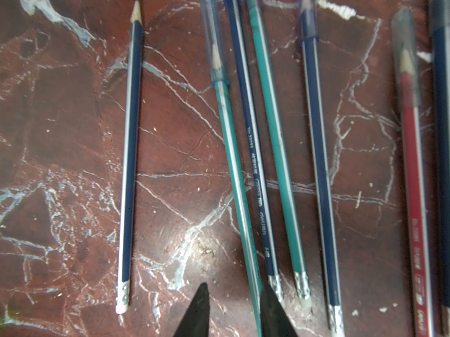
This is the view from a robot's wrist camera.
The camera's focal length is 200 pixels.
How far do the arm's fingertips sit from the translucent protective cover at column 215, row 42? 125 millimeters
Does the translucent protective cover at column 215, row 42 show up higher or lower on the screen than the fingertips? higher
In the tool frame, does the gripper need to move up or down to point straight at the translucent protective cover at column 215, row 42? up
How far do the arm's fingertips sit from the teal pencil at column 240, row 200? 46 millimeters
